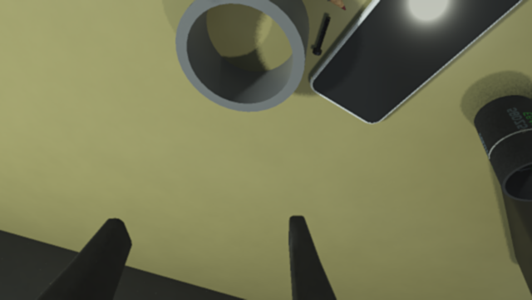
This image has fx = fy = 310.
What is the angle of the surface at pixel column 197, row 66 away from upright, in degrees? 0 deg.
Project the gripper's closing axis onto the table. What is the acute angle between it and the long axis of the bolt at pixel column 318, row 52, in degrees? 78 deg.
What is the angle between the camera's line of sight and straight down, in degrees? 46 deg.
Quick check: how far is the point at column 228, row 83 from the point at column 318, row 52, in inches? 3 inches.
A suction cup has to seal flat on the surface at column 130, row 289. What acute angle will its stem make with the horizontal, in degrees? 0 deg.
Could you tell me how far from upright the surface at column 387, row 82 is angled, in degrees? 90 deg.
